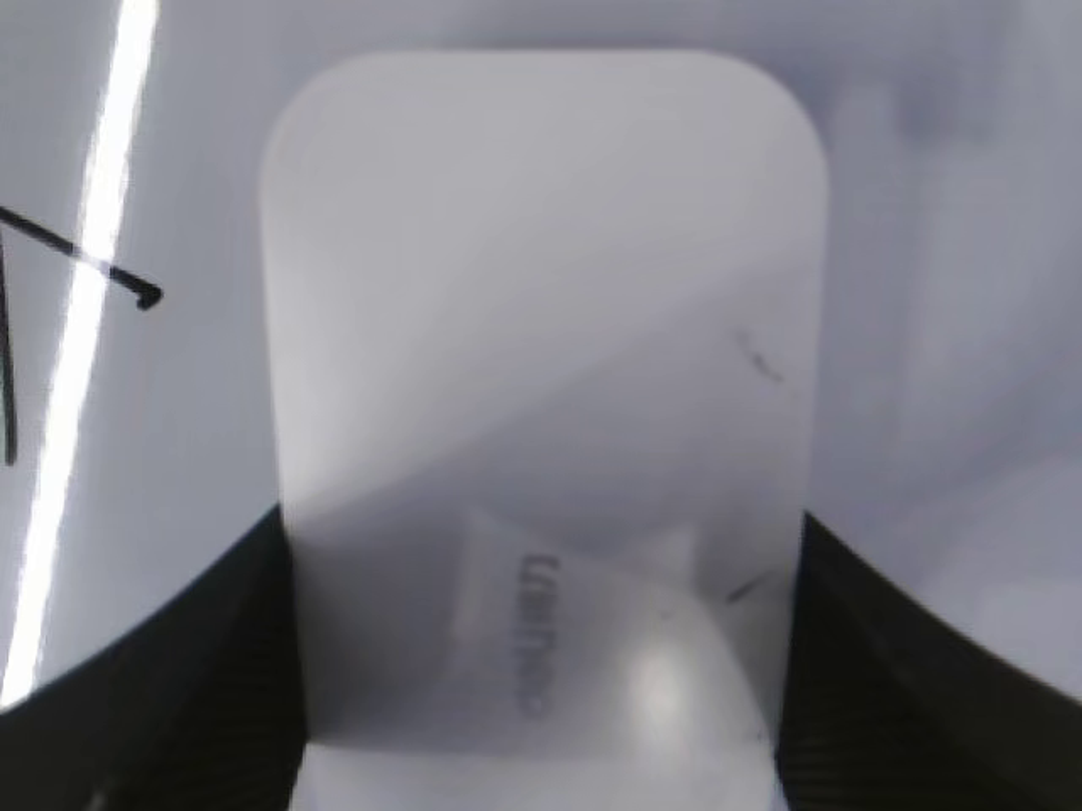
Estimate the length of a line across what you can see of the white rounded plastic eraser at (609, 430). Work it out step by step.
Real span ≈ 5.9 cm
Edges: (278, 430), (808, 430)
Span in pixels = 808 - 278 = 530 px
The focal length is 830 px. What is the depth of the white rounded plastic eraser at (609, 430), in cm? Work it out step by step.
Depth = focal length * real span / span in pixels = 830 * 5.9 / 530 = 9.2 cm
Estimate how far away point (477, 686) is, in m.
0.101
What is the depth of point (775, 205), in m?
0.085
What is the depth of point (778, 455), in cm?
9.2
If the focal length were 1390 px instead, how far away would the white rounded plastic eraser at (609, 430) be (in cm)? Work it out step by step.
Depth = focal length * real span / span in pixels = 1390 * 5.9 / 530 = 15.5 cm
